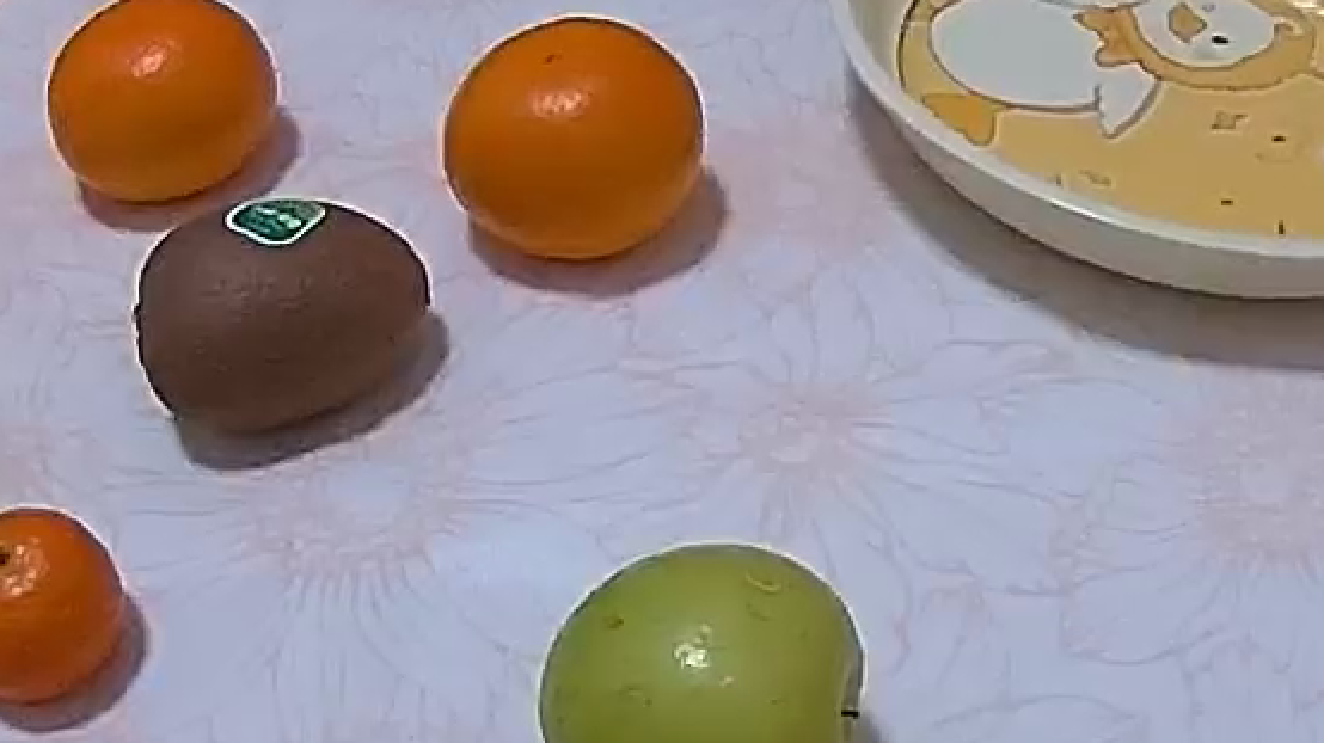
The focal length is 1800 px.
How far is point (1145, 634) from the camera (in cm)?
34.7
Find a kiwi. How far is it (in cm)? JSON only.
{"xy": [280, 306], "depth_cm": 36.0}
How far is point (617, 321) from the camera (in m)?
0.40
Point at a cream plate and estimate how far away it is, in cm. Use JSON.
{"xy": [1210, 58], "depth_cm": 45.6}
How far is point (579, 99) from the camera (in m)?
0.39
